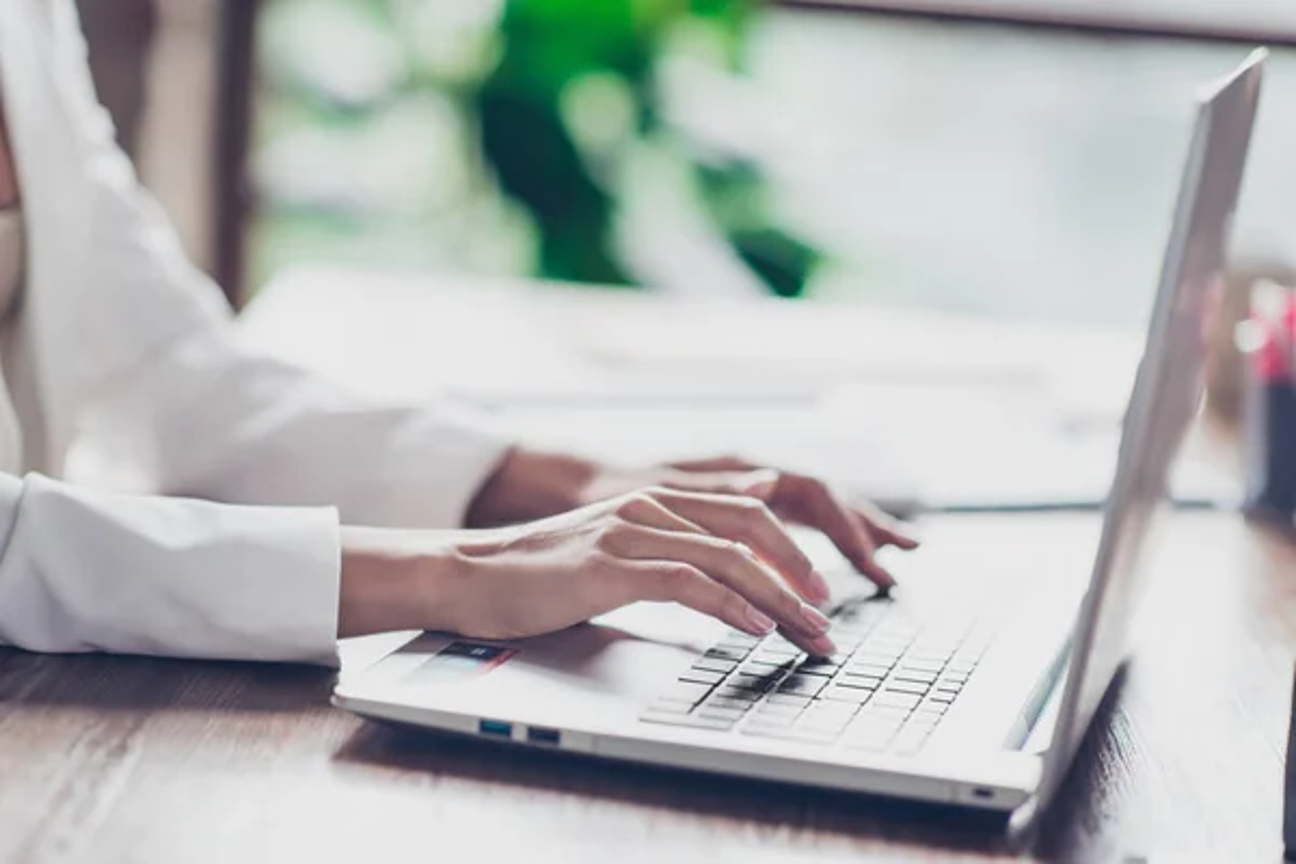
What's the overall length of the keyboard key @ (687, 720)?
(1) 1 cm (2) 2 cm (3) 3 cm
3
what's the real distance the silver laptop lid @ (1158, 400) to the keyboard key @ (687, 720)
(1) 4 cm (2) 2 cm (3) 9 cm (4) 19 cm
4
